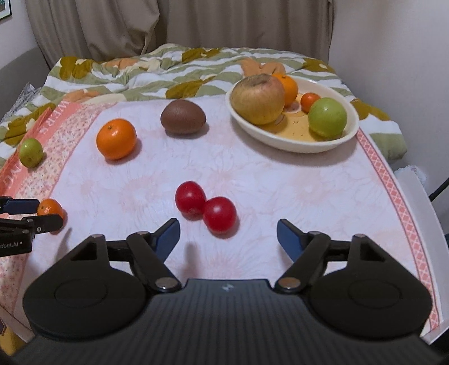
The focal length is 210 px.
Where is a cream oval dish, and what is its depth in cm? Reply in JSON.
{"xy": [281, 140], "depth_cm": 22.5}
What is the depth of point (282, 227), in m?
0.13
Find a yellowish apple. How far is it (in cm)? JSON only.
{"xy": [258, 100], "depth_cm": 24.1}
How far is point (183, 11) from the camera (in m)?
1.04
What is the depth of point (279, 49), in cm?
127.8
